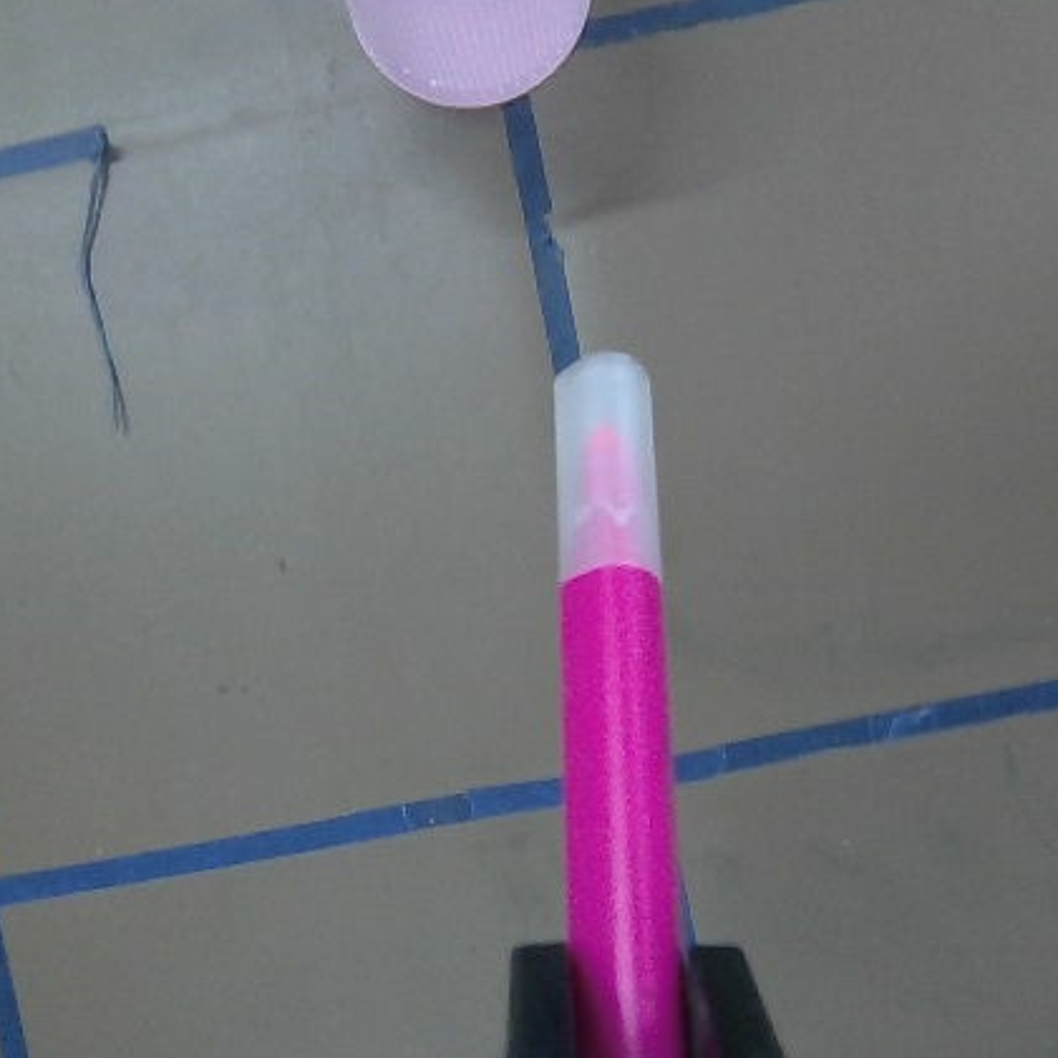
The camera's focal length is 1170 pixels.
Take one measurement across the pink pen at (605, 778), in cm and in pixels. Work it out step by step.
Physical span ≈ 1.5 cm
Edges: (566, 780), (671, 776)
Span in the image = √((671 - 566)² + (780 - 776)²) = 105 px
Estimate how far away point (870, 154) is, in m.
0.391
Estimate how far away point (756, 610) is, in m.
0.400
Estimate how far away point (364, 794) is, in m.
0.409
